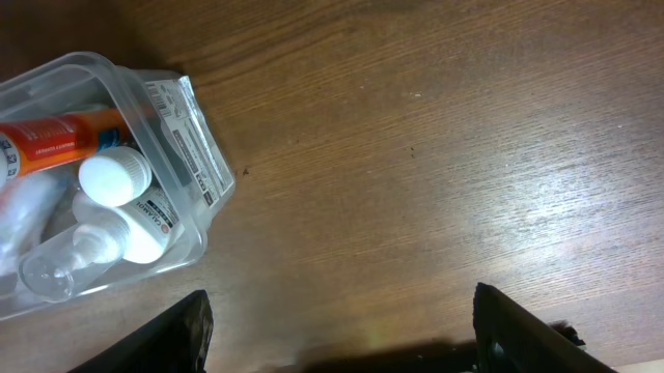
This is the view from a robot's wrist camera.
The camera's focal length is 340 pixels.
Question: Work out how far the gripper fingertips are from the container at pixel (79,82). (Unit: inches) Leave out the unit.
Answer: 8.0

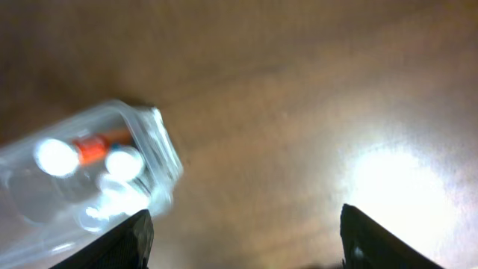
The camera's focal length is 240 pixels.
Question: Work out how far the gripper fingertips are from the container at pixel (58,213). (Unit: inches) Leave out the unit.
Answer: 16.8

